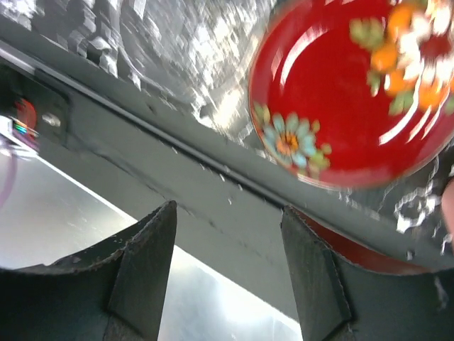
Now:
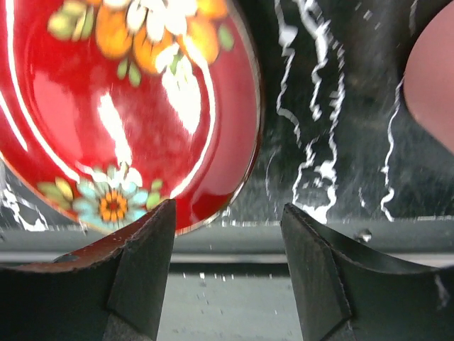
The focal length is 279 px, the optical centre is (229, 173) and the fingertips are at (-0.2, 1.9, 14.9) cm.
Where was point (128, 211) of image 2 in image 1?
[295, 154]
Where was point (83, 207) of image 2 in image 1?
[269, 133]
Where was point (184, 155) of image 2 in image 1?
[361, 146]
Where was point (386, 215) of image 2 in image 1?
[442, 249]
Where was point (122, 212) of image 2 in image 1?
[290, 153]
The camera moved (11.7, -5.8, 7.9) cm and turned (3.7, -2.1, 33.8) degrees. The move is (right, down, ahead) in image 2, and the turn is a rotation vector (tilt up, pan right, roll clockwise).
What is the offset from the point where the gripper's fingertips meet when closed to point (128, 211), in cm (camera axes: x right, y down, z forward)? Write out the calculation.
Same point in image 1: (295, 154)
Lens distortion: small
Without the rotation = (295, 154) rotated by (-3.7, 2.1, -33.8) degrees = (288, 134)
Parallax in x = 288 - 128 = 160 px
Pixels from centre = 288 - 229 = 59 px
Depth = (focal length * move right - pixels from centre * move ahead) / parallax = (279 * 11.7 - 59 * 7.9) / 160 = (3264.3 - 466.1) / 160 = 2798.2 / 160 = 17.5 cm
Right of the camera = (x - centre x) * depth / focal length = (128 - 229) * 17.5 / 279 = -6.3 cm
Down from the camera = (y - centre y) * depth / focal length = (211 - 173) * 17.5 / 279 = 2.4 cm
From the fingertips = (right, down, depth) - fingertips = (-6.3, 2.4, 17.5) - (-0.2, 1.9, 14.9) = (-6.1, 0.5, 2.6) cm
Between the fingers? no
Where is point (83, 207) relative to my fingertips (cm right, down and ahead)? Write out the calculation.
Same point in image 1: (269, 133)
Lens distortion: small
Without the rotation = (269, 133) rotated by (-3.7, 2.1, -33.8) degrees = (255, 132)
Parallax in x = 255 - 83 = 172 px
Pixels from centre = 255 - 229 = 26 px
Depth = (focal length * move right - pixels from centre * move ahead) / parallax = (279 * 11.7 - 26 * 7.9) / 172 = (3264.3 - 205.4) / 172 = 3058.9 / 172 = 17.8 cm
Right of the camera = (x - centre x) * depth / focal length = (83 - 229) * 17.8 / 279 = -9.3 cm
Down from the camera = (y - centre y) * depth / focal length = (207 - 173) * 17.8 / 279 = 2.2 cm
From the fingertips = (right, down, depth) - fingertips = (-9.3, 2.2, 17.8) - (-0.2, 1.9, 14.9) = (-9.1, 0.3, 2.9) cm
Between the fingers? no
